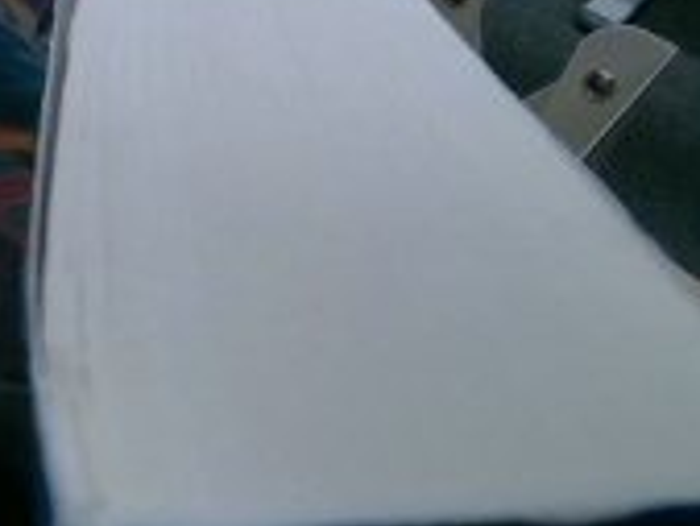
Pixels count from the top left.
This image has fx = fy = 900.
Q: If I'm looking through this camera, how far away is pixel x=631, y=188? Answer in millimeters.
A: 1475
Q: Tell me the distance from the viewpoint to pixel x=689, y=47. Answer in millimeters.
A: 1728
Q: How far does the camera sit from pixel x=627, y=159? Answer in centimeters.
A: 151.2
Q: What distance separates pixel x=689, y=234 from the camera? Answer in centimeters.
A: 144.5
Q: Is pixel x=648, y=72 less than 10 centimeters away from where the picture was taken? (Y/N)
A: N
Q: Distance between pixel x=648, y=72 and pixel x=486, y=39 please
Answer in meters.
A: 1.393
